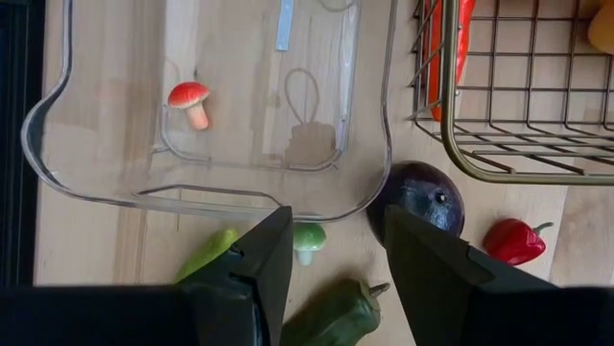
(1) gripper has to go right for the small red pepper?
Solution: yep
(2) gripper has to go right for the dark purple eggplant?
Solution: yep
(3) How far do you have to raise or lower the gripper, in its own frame, to point straight at the small red pepper? Use a full sentence.
Solution: In the end effector frame, the vertical misalignment between the approach axis and the small red pepper is 6.8 cm down.
(4) How much further along its pointing direction must the tool tip go to reach the level of the small red pepper? Use a full sentence.
Solution: Only counting the approach direction, the small red pepper is forward of the fingertip plane by 9.9 cm.
(5) Would a 20 cm advance of the TCP along its approach vector fall short of the dark purple eggplant?
Solution: nope
